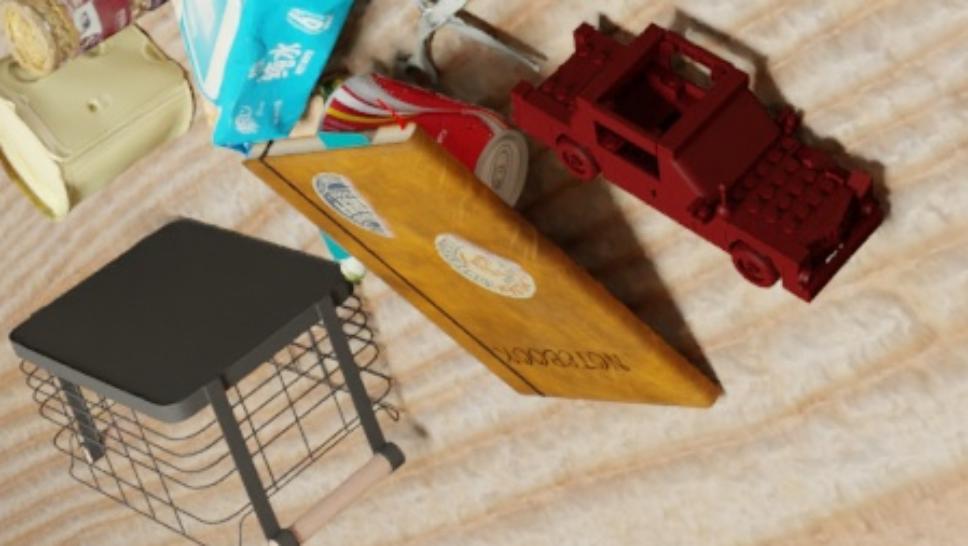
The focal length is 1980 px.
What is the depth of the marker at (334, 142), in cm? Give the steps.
Edge pixels: (349, 76), (349, 281)
True span parallel to the image plane ≈ 11.9 cm
Span in pixels = 281 - 76 = 205 px
Depth = focal length × true span / span in pixels = 1980 × 11.9 / 205 = 114.9 cm
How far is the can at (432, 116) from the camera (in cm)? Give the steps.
Edge pixels: (325, 100), (529, 165)
True span parallel to the image plane ≈ 11.6 cm
Span in pixels = √((529 - 325)² + (165 - 100)²) = 214 px
Depth = focal length × true span / span in pixels = 1980 × 11.6 / 214 = 107.3 cm
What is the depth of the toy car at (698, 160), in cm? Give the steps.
Edge pixels: (562, 63), (860, 244)
True span parallel to the image plane ≈ 15.9 cm
Span in pixels = √((860 - 562)² + (244 - 63)²) = 349 px
Depth = focal length × true span / span in pixels = 1980 × 15.9 / 349 = 90.2 cm
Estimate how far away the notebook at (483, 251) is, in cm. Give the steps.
Edge pixels: (249, 161), (720, 392)
True span parallel to the image plane ≈ 28.3 cm
Span in pixels = √((720 - 249)² + (392 - 161)²) = 525 px
Depth = focal length × true span / span in pixels = 1980 × 28.3 / 525 = 106.7 cm
